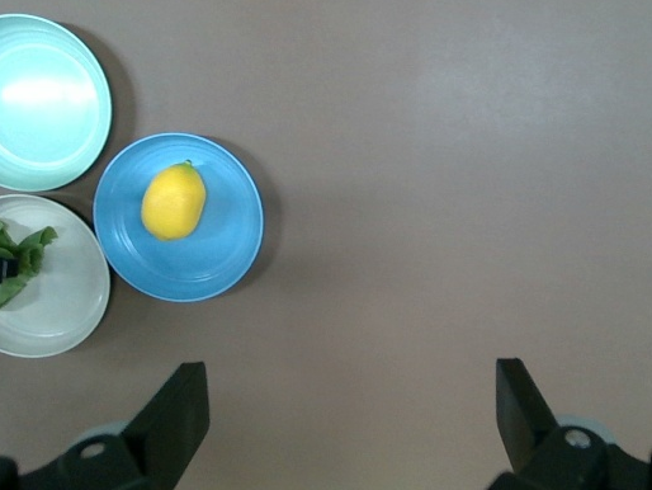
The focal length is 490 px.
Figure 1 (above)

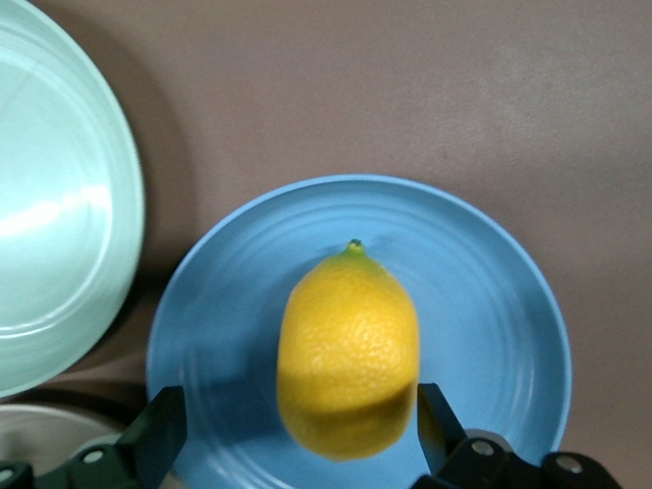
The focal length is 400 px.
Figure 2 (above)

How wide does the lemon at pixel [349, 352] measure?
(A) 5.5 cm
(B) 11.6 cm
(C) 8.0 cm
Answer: (A)
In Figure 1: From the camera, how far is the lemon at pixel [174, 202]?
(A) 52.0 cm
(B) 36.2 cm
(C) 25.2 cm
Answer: (A)
